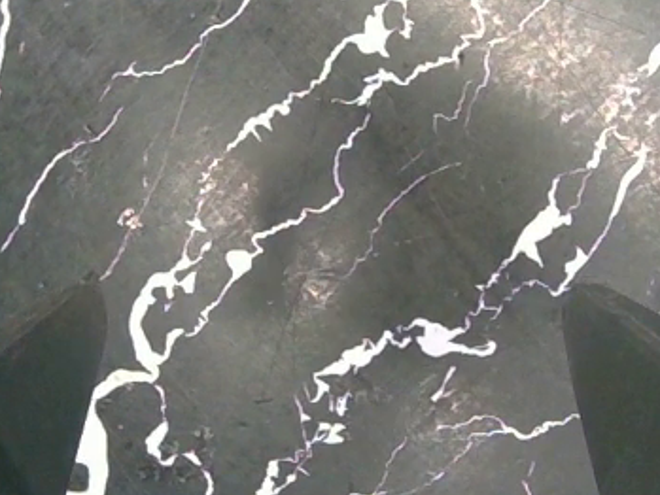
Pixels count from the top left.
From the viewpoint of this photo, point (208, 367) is 22.9 cm away.
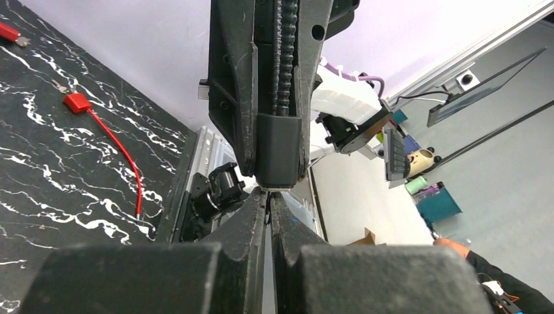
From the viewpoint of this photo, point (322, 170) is 355.4 cm away.
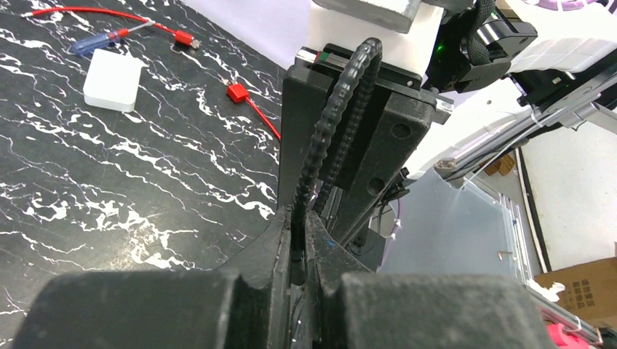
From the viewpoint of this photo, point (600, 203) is 216.4 cm away.
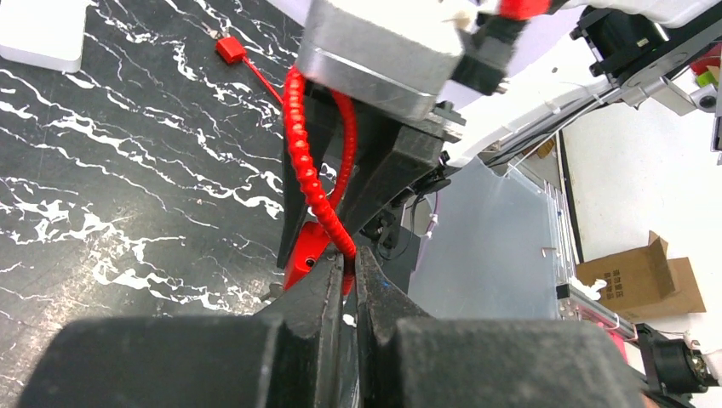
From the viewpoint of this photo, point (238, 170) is 48.1 cm away.
